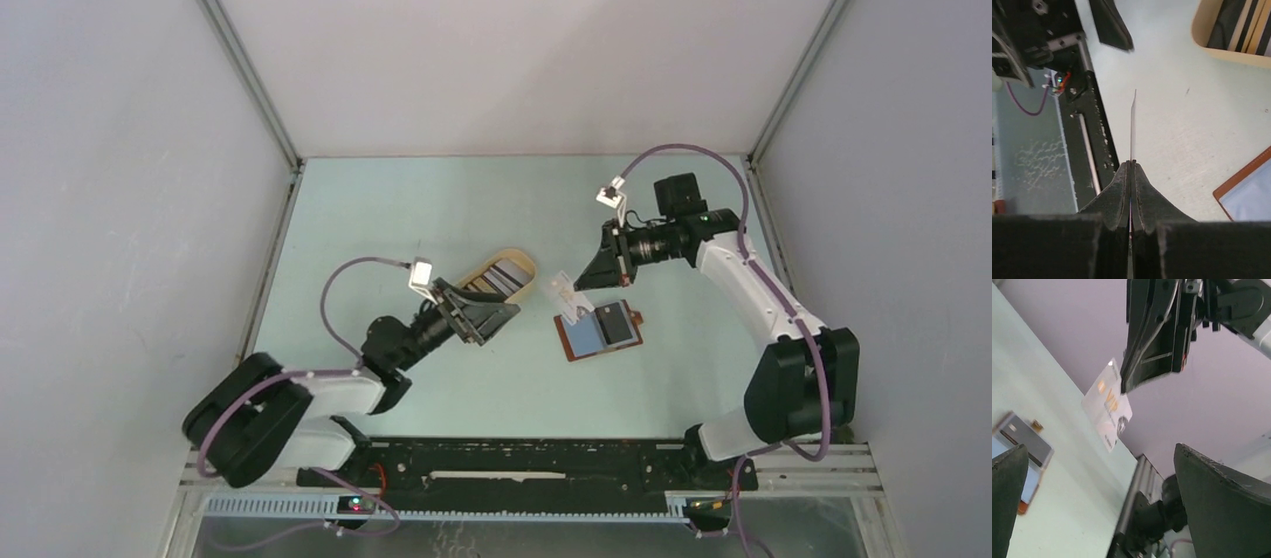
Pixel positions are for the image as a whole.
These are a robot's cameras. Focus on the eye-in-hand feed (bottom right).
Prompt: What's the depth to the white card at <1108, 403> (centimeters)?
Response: 22.7 centimeters

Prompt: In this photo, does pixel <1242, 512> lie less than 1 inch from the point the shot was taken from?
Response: no

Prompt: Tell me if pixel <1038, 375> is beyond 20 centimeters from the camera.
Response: yes

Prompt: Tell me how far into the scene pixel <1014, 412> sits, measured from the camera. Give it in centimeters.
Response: 42.5 centimeters

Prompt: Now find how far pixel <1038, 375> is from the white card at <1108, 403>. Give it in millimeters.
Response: 416 millimeters

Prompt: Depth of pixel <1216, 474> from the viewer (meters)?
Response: 0.098 meters

